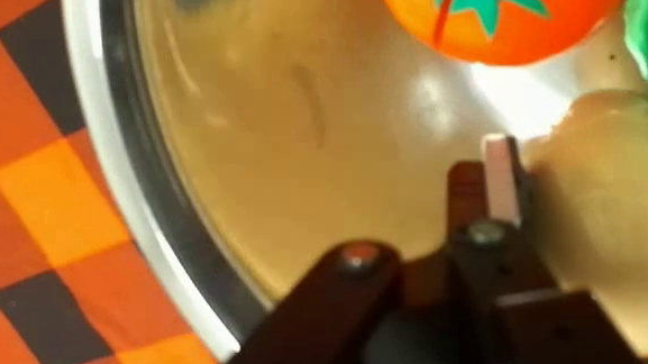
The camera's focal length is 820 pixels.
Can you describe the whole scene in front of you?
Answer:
I see a shiny round metal dish with a pale rim, resting on a checked cloth in orange, red and black. An orange-red toy tomato with a green star-shaped top sits in it, with a smooth, pale yellowish rounded object at the right and a bit of something green at the edge. My dark gripper reaches in from the bottom, out of focus.
please estimate depth for the point at x=632, y=223
Answer:
13.8 cm.
camera to the point at x=592, y=123 distance pls
Answer:
15.1 cm.
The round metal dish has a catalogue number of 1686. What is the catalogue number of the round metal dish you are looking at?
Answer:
1686
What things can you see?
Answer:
Metal dish, toy tomato, pale rounded object, bit of something green, checked cloth, gripper
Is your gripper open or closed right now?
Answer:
I can't tell for sure, because my gripper's jaws are blurred and partly out of view.
How far off is the point at x=161, y=301 from whoever took this picture?
Answer:
31.0 cm.
